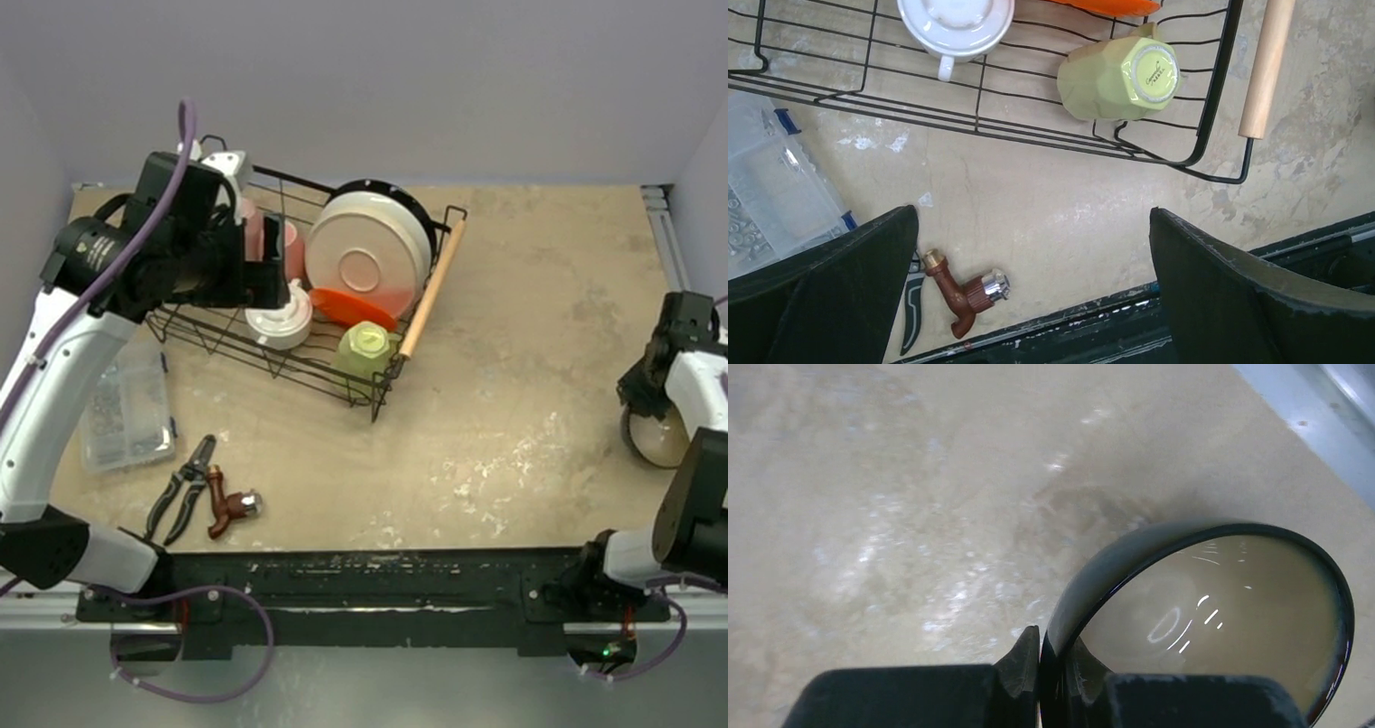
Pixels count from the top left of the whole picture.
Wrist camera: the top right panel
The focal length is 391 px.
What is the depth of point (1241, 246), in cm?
53.5
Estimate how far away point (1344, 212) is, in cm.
56.4
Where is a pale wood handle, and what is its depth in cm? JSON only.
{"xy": [1273, 31], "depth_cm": 28.3}
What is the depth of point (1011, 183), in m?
0.458
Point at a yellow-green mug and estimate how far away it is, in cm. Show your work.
Location: (1114, 75)
Edges: (1105, 42), (1134, 120)
Size in the image = √((1134 - 1105)² + (120 - 42)²) = 83 px
True size ≈ 7.4 cm
Depth = focal length × true size / size in the image = 391 × 7.4 / 83 = 34.9 cm
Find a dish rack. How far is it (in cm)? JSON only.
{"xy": [1222, 48], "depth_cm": 33.1}
